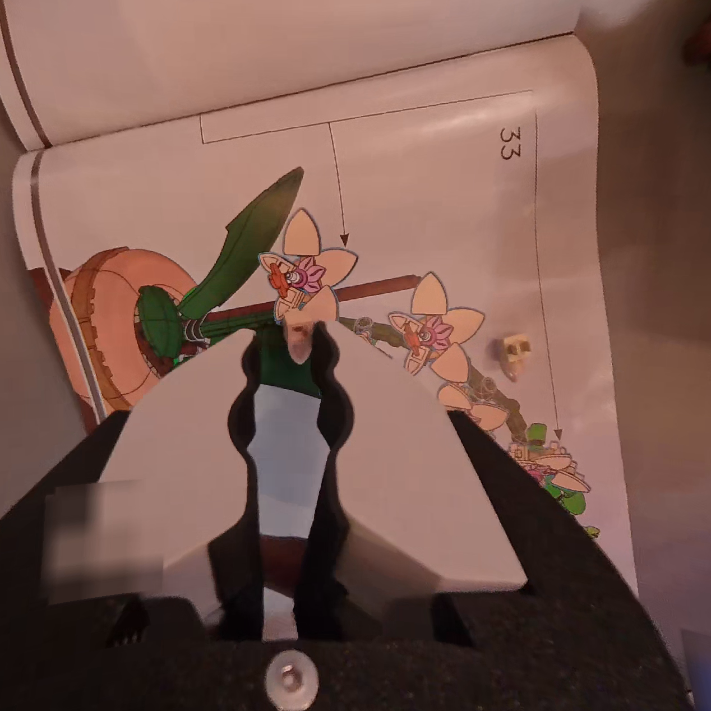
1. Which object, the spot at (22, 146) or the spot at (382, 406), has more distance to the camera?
spot at (22, 146)
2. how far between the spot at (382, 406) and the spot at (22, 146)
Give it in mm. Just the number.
141
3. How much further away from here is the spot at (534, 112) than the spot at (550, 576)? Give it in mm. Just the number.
88
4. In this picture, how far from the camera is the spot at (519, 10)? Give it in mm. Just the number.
152
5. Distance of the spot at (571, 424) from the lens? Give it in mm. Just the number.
164
